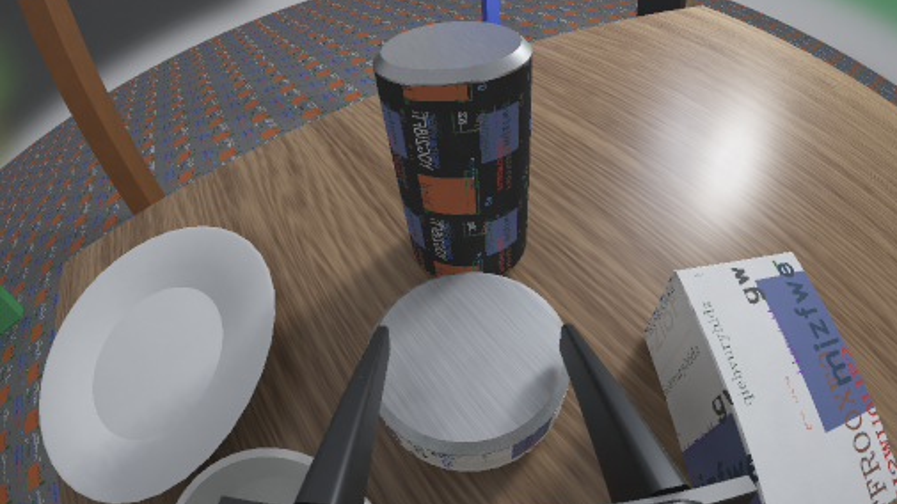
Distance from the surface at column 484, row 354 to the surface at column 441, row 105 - 0.095 m
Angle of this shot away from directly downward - 42 deg
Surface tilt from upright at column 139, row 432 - 87 deg
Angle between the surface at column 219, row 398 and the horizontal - 22 deg
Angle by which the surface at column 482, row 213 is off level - 90 deg
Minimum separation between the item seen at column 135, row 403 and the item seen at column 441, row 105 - 0.080 m
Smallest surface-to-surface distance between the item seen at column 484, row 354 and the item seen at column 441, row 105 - 0.014 m
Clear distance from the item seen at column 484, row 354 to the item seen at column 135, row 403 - 0.054 m
